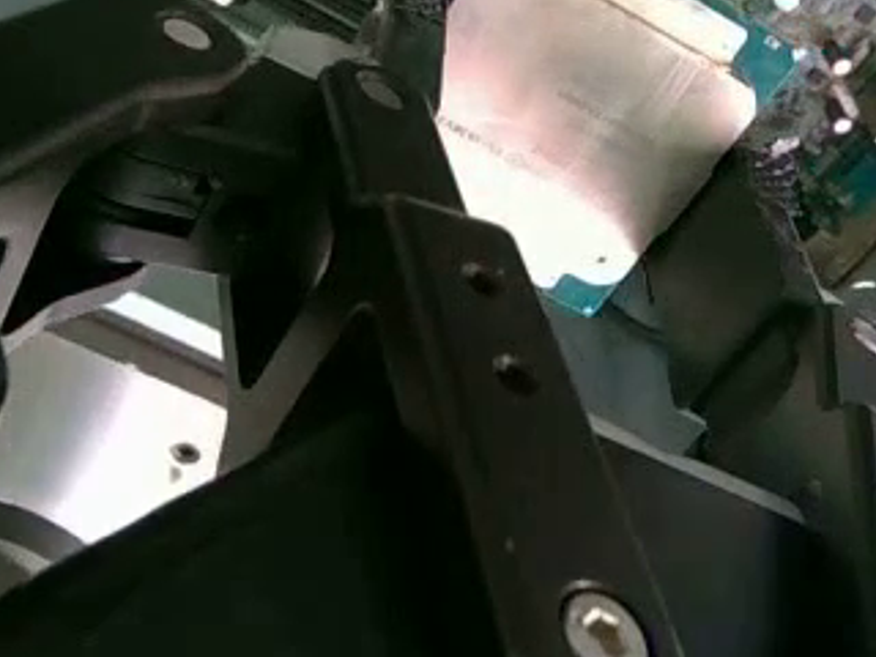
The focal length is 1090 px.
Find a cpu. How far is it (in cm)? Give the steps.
Pixel: (589, 116)
Edge pixels: (446, 6), (693, 196)
Span in pixels = √((693 - 446)² + (196 - 6)²) = 312 px
Actual span ≈ 4.3 cm
Depth = focal length · actual span / span in pixels = 1090 · 4.3 / 312 = 15.0 cm
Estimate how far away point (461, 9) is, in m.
0.137
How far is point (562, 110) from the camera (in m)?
0.144
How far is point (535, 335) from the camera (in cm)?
8.4
